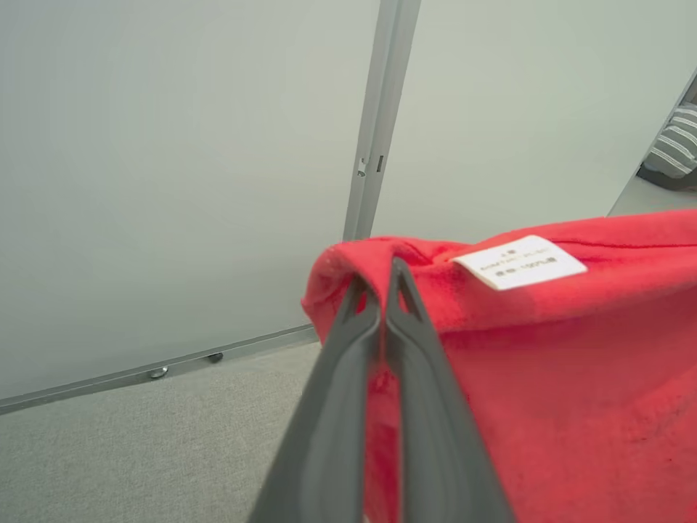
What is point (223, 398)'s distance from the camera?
1.344 ft

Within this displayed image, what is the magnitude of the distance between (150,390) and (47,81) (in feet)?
1.072

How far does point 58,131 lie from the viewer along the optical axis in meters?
0.362

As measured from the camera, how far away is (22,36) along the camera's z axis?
11.79 inches

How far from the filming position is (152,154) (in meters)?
0.412

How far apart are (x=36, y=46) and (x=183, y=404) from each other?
37.2cm

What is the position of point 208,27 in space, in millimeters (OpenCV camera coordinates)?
(-141, -237, 352)

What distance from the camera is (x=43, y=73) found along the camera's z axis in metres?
0.324

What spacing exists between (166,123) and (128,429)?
1.065 feet

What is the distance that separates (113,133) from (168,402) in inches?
11.69

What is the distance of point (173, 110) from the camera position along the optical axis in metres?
0.390

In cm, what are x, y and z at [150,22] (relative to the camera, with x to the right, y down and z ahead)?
(-18.8, -22.7, 33.2)

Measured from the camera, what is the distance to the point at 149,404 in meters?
0.393

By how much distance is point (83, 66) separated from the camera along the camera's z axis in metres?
0.334
